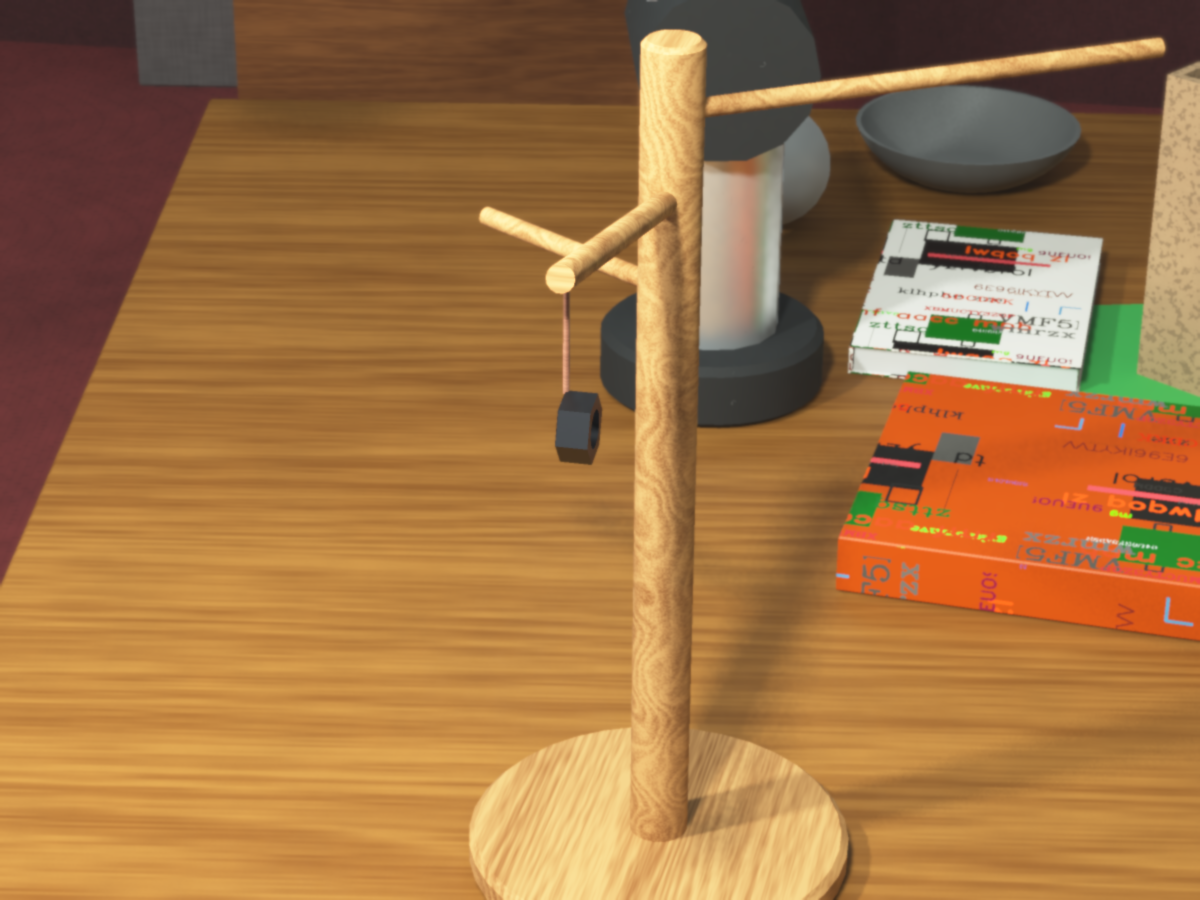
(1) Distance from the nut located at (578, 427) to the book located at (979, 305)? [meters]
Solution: 0.75
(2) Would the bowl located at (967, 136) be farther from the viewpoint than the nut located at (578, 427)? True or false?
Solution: true
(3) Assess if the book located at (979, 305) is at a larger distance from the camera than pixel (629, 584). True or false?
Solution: true
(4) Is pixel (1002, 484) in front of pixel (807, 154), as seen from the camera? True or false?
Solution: true
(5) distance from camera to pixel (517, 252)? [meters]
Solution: 1.69
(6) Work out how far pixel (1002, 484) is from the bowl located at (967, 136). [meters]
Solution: 0.52
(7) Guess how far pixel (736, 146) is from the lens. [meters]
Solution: 1.42
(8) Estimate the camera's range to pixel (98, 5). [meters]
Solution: 4.08
